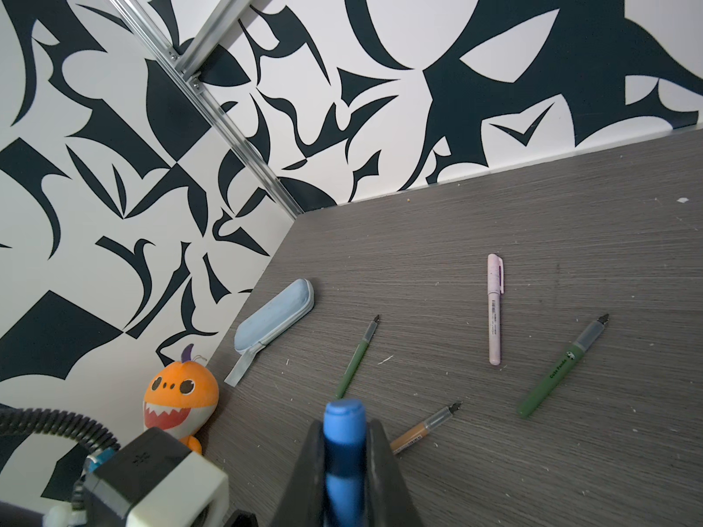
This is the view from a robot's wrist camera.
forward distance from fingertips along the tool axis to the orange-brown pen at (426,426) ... 0.14m
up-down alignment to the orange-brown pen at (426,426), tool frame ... down: 0.19m
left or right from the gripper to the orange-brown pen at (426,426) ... right
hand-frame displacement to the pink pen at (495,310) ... right: 0.17m, then down: 0.11m, then forward: 0.22m
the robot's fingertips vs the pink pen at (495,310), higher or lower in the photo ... lower
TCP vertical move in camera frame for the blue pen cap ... up
